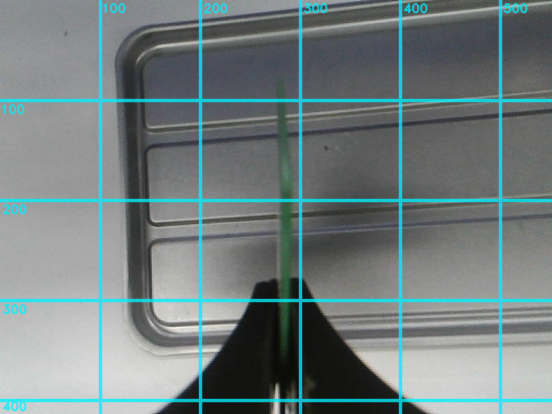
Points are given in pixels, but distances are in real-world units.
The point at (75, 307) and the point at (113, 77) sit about 10.9 centimetres from each other.
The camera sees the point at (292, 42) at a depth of 19.8 centimetres.
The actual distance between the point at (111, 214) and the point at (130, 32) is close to 8.9 centimetres.
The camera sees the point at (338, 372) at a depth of 7.2 centimetres.
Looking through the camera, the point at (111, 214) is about 19.7 centimetres away.
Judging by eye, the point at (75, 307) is 19.3 centimetres from the camera.
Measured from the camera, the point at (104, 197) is 19.8 centimetres away.
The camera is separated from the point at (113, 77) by 20.6 centimetres.
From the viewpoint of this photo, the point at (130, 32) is 20.8 centimetres away.
